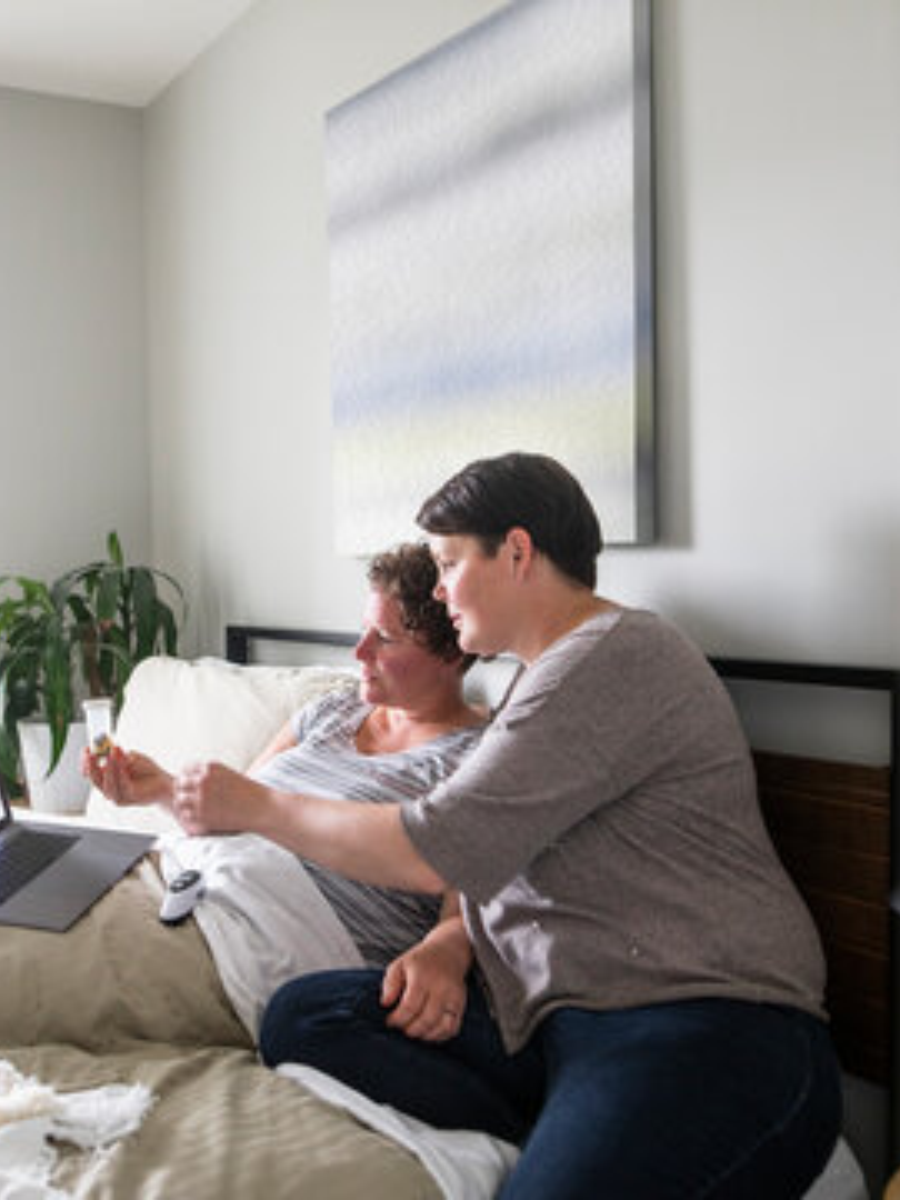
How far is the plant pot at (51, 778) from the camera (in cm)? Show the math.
Opposite edges: (48, 724), (48, 814)
Physical size ≈ 22.7 cm
Size in the image = 814 − 724 = 90 px
Focal length ≈ 1160 px
Depth = focal length × physical size ÷ size in the image = 1160 × 22.7 ÷ 90 = 292.6 cm
